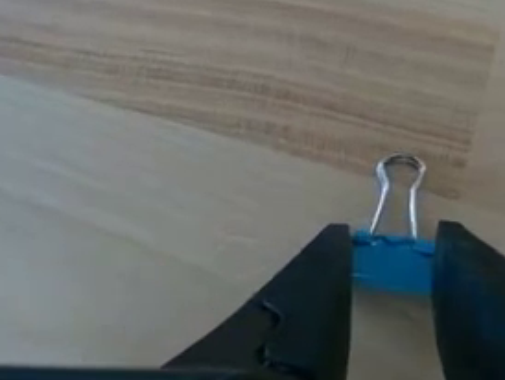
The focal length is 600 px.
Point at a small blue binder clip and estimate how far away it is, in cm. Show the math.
Pixel: (391, 257)
Edges: (393, 155), (393, 292)
Size in the image = 292 − 155 = 137 px
True size ≈ 2.3 cm
Depth = focal length × true size ÷ size in the image = 600 × 2.3 ÷ 137 = 10.1 cm
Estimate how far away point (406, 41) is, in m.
0.108
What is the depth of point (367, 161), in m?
0.105
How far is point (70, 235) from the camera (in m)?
0.108
